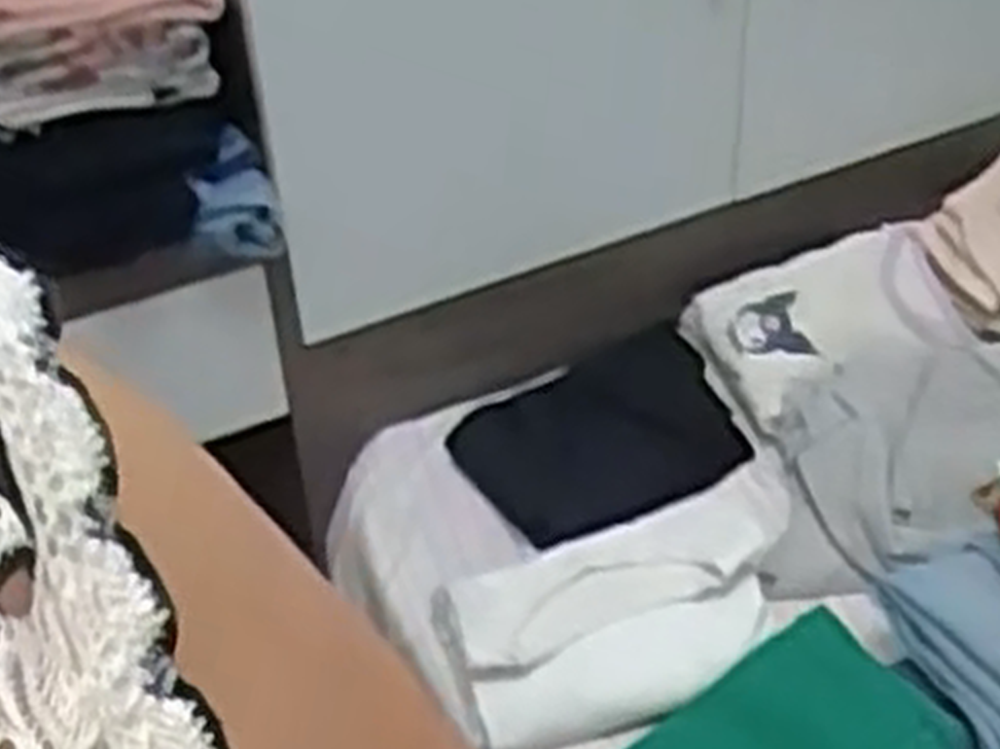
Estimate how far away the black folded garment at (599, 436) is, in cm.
134.3
